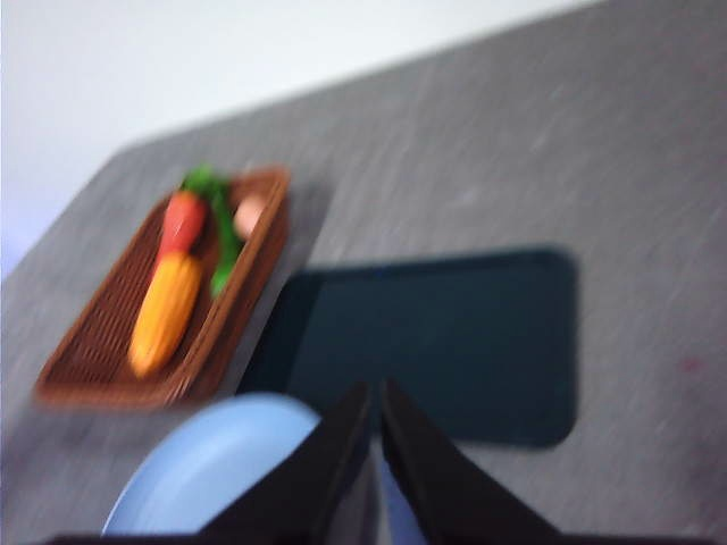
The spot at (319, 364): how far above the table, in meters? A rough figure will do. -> 0.00
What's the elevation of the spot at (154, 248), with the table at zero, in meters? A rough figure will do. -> 0.04
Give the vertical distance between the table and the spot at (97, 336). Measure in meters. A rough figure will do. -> 0.04
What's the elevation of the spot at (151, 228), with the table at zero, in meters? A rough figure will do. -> 0.05
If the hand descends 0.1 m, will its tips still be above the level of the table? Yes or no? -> Yes
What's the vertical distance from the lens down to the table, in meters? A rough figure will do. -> 0.31
